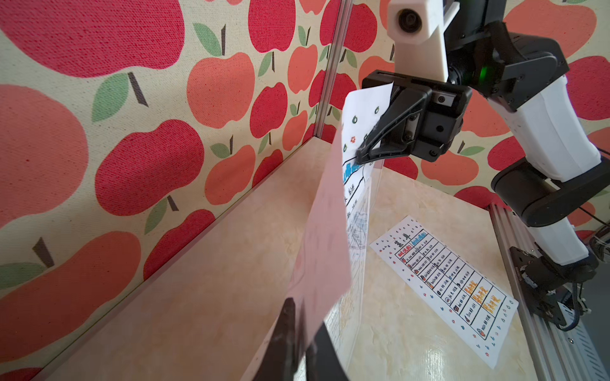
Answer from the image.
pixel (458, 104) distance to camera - 185 millimeters.
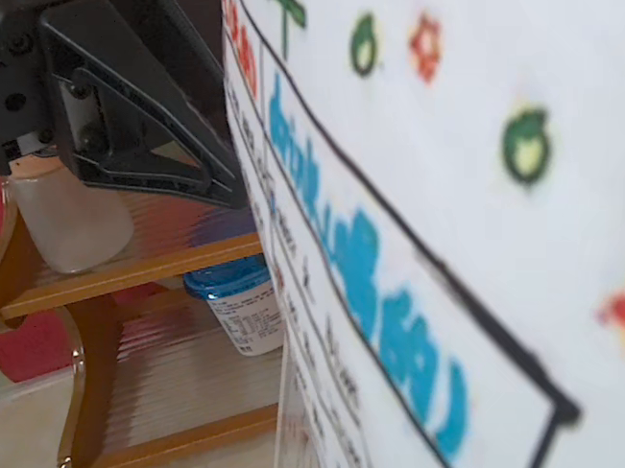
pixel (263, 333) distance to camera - 596 millimeters.
